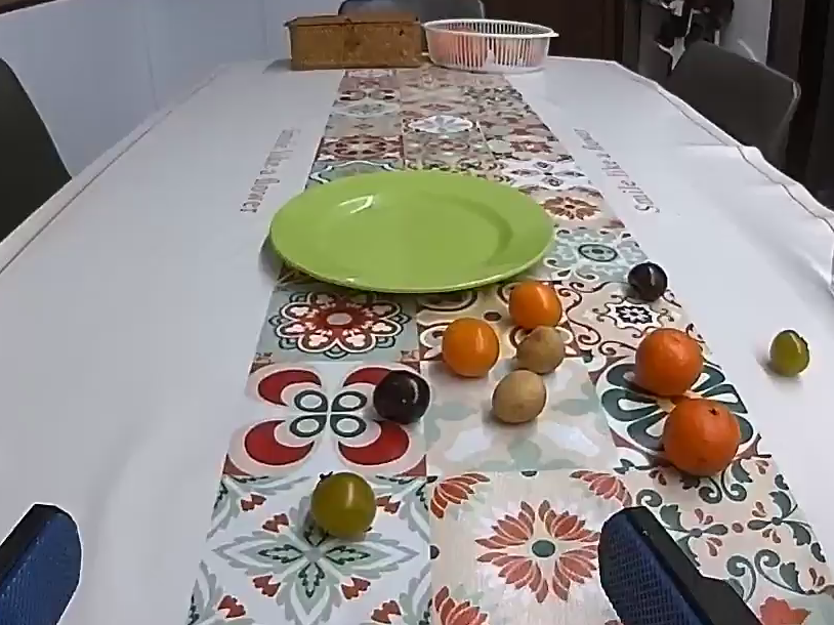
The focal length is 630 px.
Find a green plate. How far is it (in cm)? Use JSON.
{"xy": [377, 230], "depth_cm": 51.1}
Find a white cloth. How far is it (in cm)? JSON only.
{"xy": [76, 377], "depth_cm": 37.5}
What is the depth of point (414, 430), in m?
0.321
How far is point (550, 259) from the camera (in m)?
0.467
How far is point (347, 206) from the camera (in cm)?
53.9
